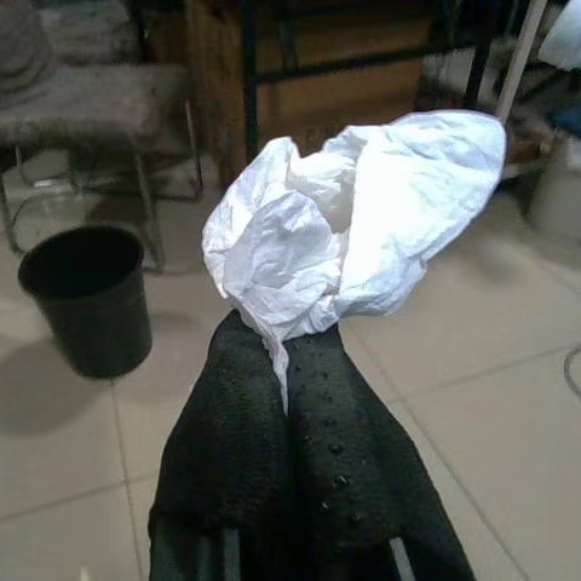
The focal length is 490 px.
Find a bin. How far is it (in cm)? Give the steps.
Location: (86, 298)
Opposite edges: (39, 308), (145, 297)
Apparent size = √((145 - 39)² + (308 - 297)²) = 107 px
Real size ≈ 20.1 cm
Distance = focal length × real size / apparent size = 490 × 20.1 / 107 = 92.0 cm
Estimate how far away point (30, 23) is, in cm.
127.6
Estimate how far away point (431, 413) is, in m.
0.941
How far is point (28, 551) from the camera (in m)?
0.812
